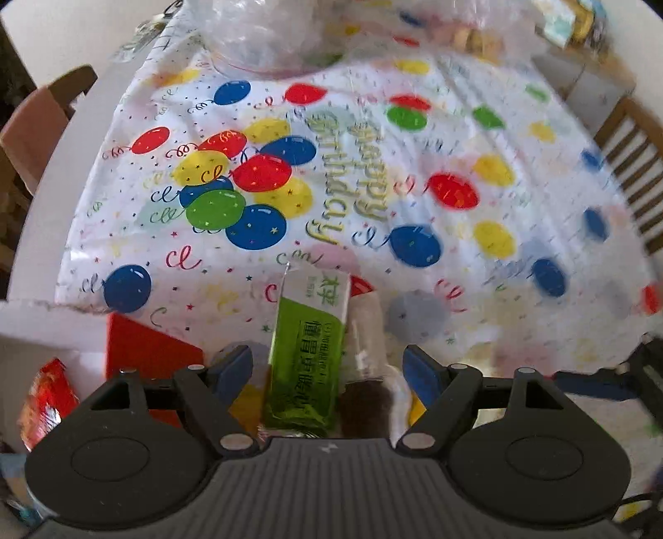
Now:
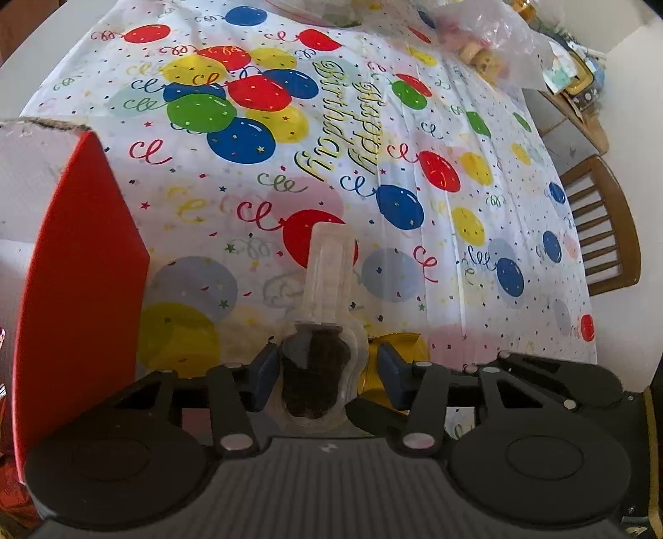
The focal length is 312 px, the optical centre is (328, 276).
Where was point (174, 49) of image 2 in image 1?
[178, 150]
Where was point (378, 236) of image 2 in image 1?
[397, 283]
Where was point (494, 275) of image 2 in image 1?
[531, 281]
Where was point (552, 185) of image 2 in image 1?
[585, 153]
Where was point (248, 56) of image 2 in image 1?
[243, 136]
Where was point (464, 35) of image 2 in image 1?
[449, 24]
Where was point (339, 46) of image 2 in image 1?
[326, 91]
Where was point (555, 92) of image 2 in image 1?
[564, 44]
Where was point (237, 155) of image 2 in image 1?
[255, 242]
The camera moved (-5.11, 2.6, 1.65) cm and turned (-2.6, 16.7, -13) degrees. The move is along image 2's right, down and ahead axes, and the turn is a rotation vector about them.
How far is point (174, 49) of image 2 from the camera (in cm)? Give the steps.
In image 1: (178, 150)
Lens distortion: too large to triangulate
Estimated depth: about 19.6 cm
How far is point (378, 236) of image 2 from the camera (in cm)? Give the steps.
In image 1: (397, 283)
Lens distortion: small
Without the rotation = (397, 283) rotated by (2.6, -16.7, 13) degrees = (304, 274)
Parallax in x = 304 - 378 = -74 px
Pixels from centre = 304 - 328 = -24 px
Depth = (focal length * move right - pixels from centre * move ahead) / parallax = (312 * (-5.11) - (-24) * 1.65) / (-74) = (-1594.32 - (-39.6)) / (-74) = -1554.72 / (-74) = 21.0 cm
